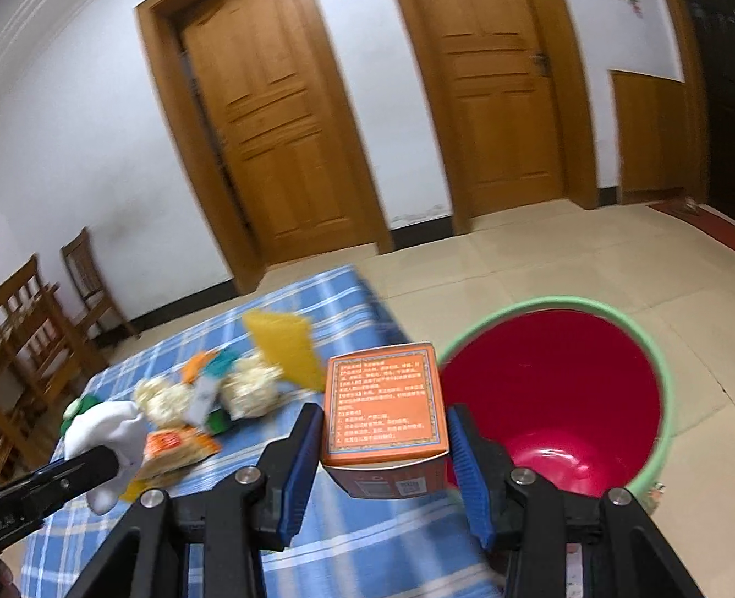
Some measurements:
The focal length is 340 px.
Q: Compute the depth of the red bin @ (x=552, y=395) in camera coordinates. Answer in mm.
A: 370 mm
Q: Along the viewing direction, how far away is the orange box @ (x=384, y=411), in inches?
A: 4.4 in
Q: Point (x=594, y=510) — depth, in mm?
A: 56 mm
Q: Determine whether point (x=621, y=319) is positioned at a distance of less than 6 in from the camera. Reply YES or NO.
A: NO
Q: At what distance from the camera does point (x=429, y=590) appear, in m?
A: 0.126 m
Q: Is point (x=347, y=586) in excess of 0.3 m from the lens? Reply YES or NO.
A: NO
